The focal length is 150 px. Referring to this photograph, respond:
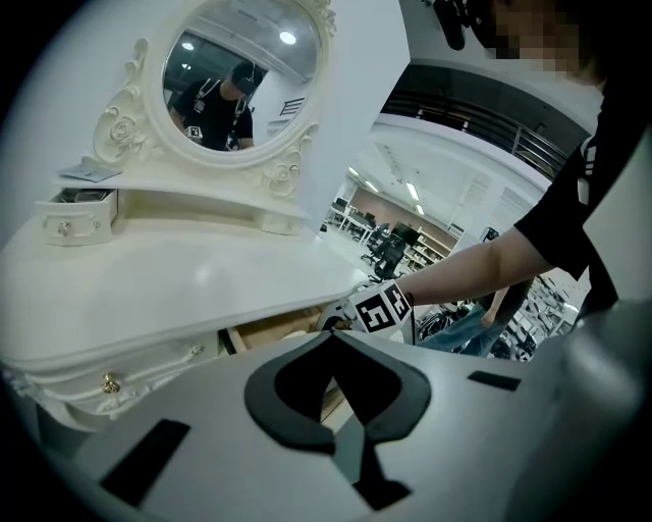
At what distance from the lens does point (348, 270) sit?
21.54 inches

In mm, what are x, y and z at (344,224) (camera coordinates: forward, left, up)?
(4562, -515, 996)

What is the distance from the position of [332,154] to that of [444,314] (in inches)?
92.53

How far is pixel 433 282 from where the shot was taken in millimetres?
260

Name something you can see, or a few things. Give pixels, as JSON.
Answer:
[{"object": "oval mirror", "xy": [245, 82]}, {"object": "brass knob", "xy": [109, 382]}]

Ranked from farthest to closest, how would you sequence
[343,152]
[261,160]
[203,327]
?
[343,152], [261,160], [203,327]

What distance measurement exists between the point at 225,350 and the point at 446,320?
2.331m

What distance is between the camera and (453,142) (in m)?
1.597

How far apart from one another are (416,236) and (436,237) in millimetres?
706

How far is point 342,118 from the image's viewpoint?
0.529 meters

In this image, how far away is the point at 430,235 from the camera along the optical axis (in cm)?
422.7

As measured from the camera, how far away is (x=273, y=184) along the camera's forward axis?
51.5 centimetres

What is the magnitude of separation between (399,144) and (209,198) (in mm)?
3125

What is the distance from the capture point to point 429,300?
10.52 inches

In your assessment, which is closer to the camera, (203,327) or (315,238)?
(203,327)

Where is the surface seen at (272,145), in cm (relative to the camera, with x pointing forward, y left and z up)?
(42.8, 18.3, 37.3)

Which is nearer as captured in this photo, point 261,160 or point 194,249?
point 194,249

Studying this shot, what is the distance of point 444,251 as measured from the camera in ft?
13.111
